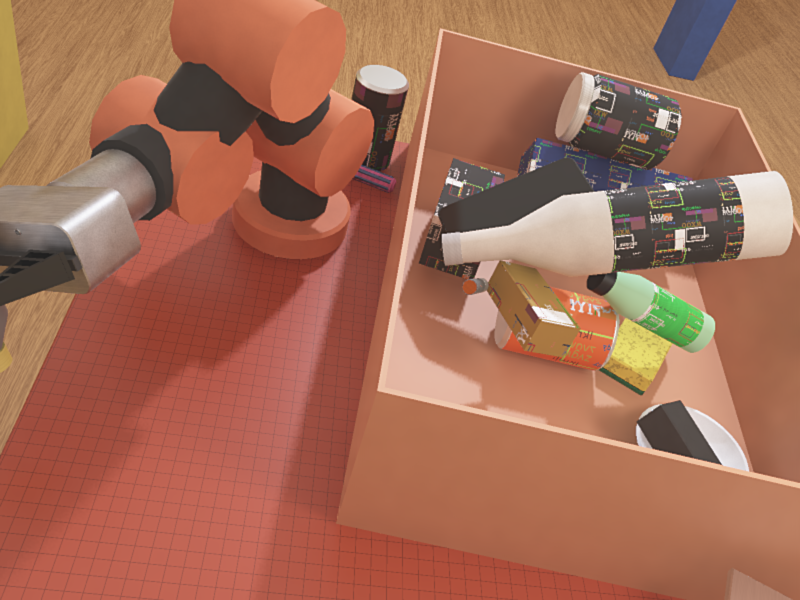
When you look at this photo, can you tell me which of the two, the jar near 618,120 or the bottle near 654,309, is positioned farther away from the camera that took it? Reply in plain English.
The jar is further.
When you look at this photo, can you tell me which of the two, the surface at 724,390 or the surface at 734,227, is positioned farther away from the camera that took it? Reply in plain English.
The surface at 724,390 is further.
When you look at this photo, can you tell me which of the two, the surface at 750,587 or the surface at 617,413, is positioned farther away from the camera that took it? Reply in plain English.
The surface at 617,413 is further.
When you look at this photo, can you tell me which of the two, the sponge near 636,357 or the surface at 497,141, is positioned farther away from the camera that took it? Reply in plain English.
The surface at 497,141 is further.
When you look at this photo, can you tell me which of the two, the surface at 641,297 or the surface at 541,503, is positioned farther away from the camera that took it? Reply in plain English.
The surface at 641,297 is further.
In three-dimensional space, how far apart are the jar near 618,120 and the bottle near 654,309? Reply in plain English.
Looks like 9.9 inches.
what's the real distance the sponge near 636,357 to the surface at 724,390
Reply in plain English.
roughly 4.7 inches
